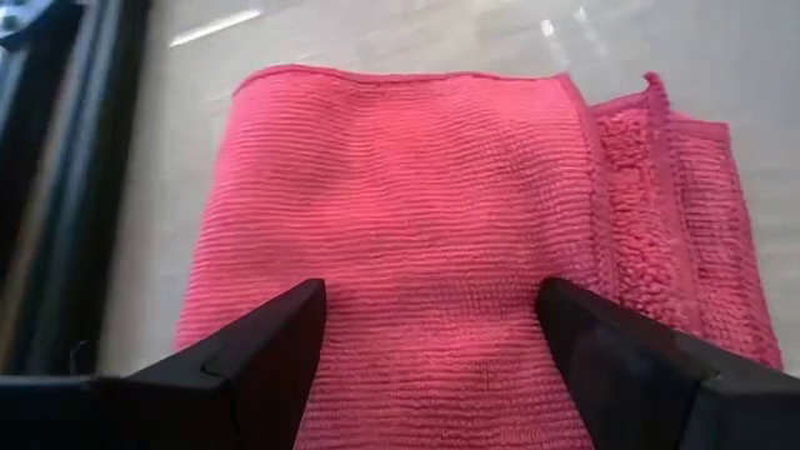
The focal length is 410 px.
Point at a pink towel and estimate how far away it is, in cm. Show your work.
Location: (429, 189)
Edge pixels: (195, 257), (754, 257)
Size in the image = 754 - 195 = 559 px
Real size: about 15.2 cm
Depth = focal length * real size / size in the image = 410 * 15.2 / 559 = 11.1 cm
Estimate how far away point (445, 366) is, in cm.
10.2
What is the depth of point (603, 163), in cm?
11.2
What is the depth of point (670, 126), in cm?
11.6
